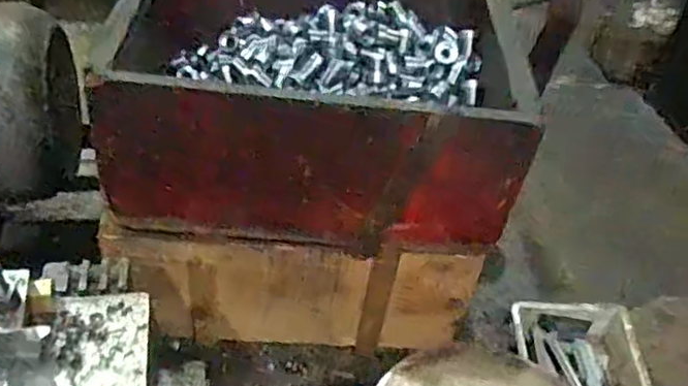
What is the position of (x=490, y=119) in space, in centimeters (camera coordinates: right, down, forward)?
(11.2, -5.7, 53.2)

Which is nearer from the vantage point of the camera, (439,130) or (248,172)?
(439,130)

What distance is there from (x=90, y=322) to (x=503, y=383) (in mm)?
331

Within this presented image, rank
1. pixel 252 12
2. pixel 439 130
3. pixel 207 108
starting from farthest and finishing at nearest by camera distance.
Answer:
pixel 252 12
pixel 207 108
pixel 439 130

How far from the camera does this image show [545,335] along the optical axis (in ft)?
2.43

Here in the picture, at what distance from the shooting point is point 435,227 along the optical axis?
59.8cm

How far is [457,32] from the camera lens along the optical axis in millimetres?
678

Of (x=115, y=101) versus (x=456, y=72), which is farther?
(x=456, y=72)

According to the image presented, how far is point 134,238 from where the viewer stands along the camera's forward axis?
62.0 centimetres

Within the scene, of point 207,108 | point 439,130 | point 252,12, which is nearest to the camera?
point 439,130

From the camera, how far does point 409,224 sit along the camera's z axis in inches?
23.28

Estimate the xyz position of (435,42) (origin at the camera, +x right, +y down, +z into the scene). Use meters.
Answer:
(0.087, -0.144, 0.667)

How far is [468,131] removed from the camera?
0.54 m

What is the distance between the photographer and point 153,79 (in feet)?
1.93

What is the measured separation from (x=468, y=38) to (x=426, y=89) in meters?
0.08

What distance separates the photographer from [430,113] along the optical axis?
524mm

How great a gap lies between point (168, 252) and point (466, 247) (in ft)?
0.89

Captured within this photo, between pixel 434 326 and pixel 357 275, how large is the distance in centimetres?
11.9

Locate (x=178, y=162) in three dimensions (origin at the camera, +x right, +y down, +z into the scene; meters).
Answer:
(-0.153, -0.028, 0.626)

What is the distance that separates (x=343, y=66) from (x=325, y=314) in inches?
9.68

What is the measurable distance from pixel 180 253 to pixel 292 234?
10.8cm

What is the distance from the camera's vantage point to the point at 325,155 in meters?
0.56

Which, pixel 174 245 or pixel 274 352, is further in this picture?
pixel 274 352
